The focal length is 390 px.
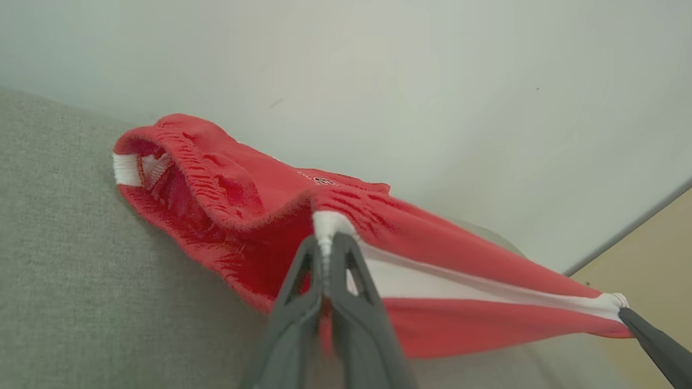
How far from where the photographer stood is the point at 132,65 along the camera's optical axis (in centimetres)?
37.9

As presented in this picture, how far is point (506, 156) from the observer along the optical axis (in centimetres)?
69.5

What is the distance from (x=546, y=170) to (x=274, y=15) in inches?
23.35

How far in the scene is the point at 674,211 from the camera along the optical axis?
36.37 inches

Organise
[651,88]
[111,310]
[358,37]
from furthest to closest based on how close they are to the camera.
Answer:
[651,88] > [358,37] > [111,310]

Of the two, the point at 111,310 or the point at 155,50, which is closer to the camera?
the point at 111,310

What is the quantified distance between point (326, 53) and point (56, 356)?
0.403 m

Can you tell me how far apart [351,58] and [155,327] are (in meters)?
0.388

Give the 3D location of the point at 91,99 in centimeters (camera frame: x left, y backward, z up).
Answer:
(25.8, -37.7, 9.7)

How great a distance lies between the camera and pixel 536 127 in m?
0.672

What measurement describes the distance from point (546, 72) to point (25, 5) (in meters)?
0.641

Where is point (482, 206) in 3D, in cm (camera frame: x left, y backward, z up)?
(-26.5, -76.3, -2.5)

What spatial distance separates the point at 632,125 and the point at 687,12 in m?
0.212

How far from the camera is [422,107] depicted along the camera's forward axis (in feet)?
1.849

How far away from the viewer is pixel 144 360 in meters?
0.153

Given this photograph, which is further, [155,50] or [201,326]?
[155,50]

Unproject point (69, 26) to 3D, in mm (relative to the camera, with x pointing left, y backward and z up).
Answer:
(249, -336, 152)

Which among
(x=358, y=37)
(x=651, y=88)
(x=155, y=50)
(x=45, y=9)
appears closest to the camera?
(x=45, y=9)

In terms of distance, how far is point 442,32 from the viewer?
0.501 m

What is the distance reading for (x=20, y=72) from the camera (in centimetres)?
33.8

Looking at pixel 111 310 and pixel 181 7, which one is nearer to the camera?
pixel 111 310

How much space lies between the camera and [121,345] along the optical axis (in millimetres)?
153

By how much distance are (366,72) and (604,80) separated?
432 millimetres
